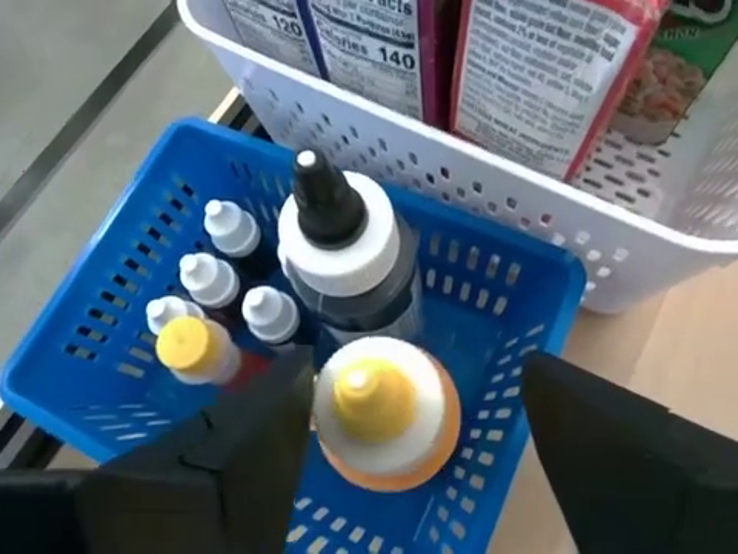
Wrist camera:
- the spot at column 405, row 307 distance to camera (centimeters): 13.5
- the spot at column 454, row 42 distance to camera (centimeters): 12.8
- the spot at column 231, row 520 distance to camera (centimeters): 6.2
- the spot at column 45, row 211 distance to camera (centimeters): 128.5
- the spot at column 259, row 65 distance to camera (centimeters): 14.7
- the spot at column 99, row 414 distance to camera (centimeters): 16.6
